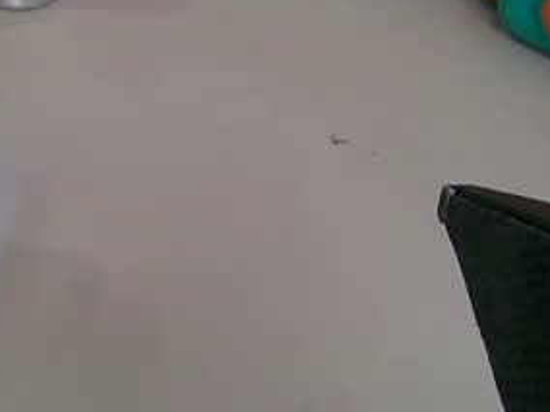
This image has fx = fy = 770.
depth of the point at (539, 124)
(Unit: mm)
385
Which sits further from the lens, the point at (428, 10) or the point at (45, 184)?
point at (428, 10)
How far off is the point at (545, 72) from whoever took this picture? (Unit: mm)
422
Tell me how far it is between the point at (539, 124) and the point at (80, 250). (Unit: mm)
232
Need the closer of the point at (531, 221) and the point at (80, 250) to the camera.
point at (531, 221)
Can you tell if the point at (514, 289) is more than 200 millimeters away from the camera?
No.
The point at (531, 221) is how far from the point at (514, 289)? (Unit: mm)
8
